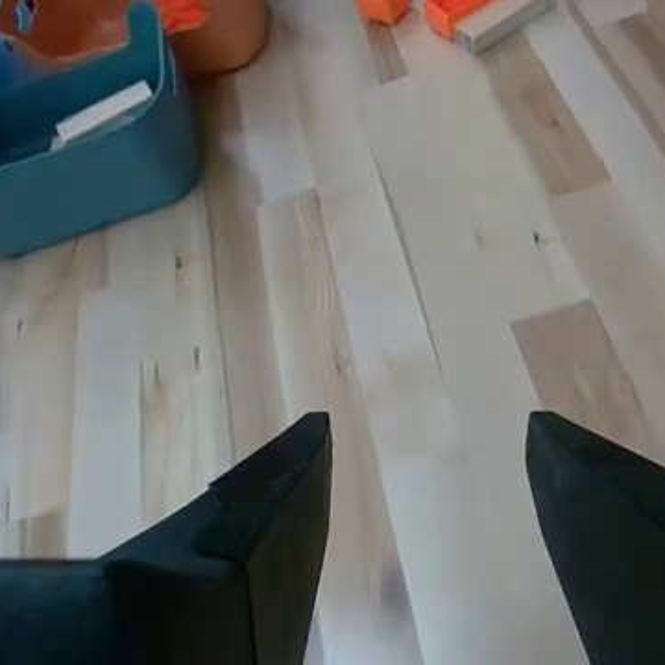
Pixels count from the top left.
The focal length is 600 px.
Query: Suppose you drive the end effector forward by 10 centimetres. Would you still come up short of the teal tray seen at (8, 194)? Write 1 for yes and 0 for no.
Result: 1
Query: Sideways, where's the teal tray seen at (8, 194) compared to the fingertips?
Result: left by 0.25 metres
